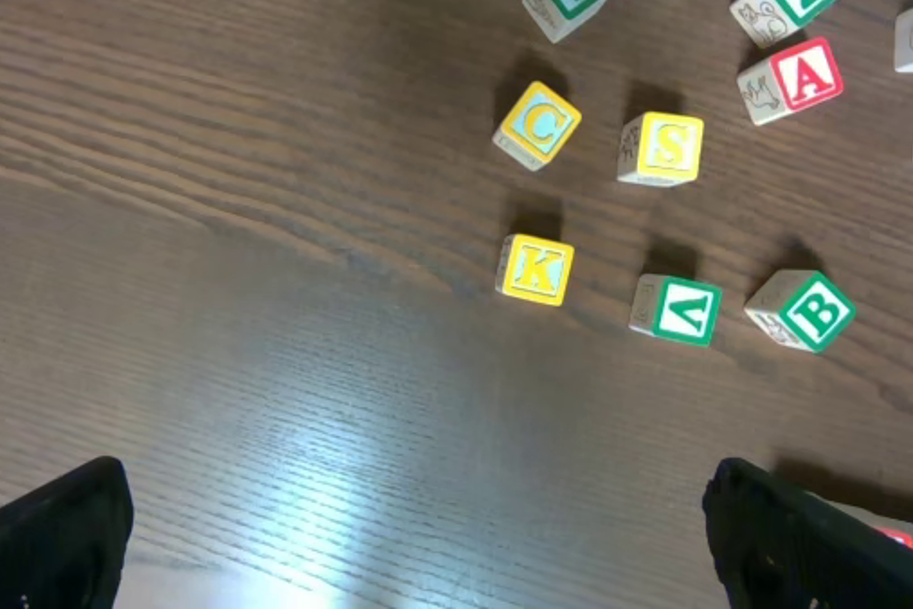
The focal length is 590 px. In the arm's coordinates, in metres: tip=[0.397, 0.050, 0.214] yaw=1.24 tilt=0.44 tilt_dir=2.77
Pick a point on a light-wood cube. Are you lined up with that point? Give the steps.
Light-wood cube: at (798, 309)
Where the gripper would land: (403, 340)
Error right in the picture ≈ 0.195 m
Error up in the picture ≈ 0.020 m
Picture right, in the arm's axes = (cos(yaw), sin(yaw)) = (cos(1.24), sin(1.24)) = (0.325, 0.946)
Picture up, in the arm's axes = (-sin(yaw), cos(yaw)) = (-0.946, 0.325)
Move = error right × picture right + error up × picture up = 0.195 × (0.325, 0.946) + 0.020 × (-0.946, 0.325) = (0.044, 0.191) m
Target = tip + move = (0.397, 0.050) + (0.044, 0.191) = (0.441, 0.241) m
Distance to move = √(0.044² + 0.191²) = 0.196 m
Lined up (within 0.02 m)? 0.196 ≥ 0.02, so no
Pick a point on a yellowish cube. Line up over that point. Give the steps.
Yellowish cube: at (535, 267)
Where the gripper would land: (403, 340)
Error right in the picture ≈ 0.064 m
Error up in the picture ≈ 0.040 m
Picture right, in the arm's axes = (cos(yaw), sin(yaw)) = (cos(1.24), sin(1.24)) = (0.325, 0.946)
Picture up, in the arm's axes = (-sin(yaw), cos(yaw)) = (-0.946, 0.325)
Move = error right × picture right + error up × picture up = 0.064 × (0.325, 0.946) + 0.040 × (-0.946, 0.325) = (-0.017, 0.074) m
Target = tip + move = (0.397, 0.050) + (-0.017, 0.074) = (0.380, 0.124) m
Distance to move = √((-0.017)² + 0.074²) = 0.076 m
Lined up to begin with (within 0.02 m)? 0.076 ≥ 0.02, so no
